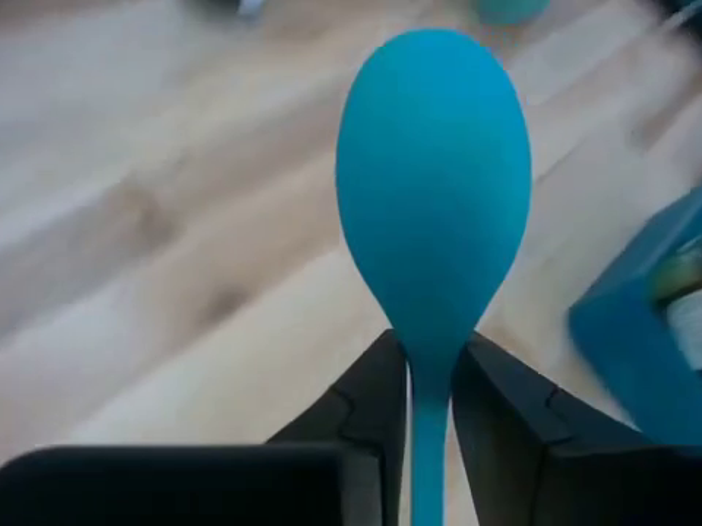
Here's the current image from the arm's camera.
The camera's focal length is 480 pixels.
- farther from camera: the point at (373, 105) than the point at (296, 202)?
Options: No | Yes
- No
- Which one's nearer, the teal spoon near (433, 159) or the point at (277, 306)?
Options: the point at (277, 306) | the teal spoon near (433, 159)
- the teal spoon near (433, 159)
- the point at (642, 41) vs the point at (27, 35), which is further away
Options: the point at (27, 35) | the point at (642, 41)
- the point at (642, 41)
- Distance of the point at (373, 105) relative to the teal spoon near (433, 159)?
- 1.5 centimetres
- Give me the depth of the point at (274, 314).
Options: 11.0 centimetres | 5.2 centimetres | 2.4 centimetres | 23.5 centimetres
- 23.5 centimetres
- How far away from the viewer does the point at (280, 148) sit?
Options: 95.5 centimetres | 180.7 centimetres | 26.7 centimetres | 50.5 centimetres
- 26.7 centimetres
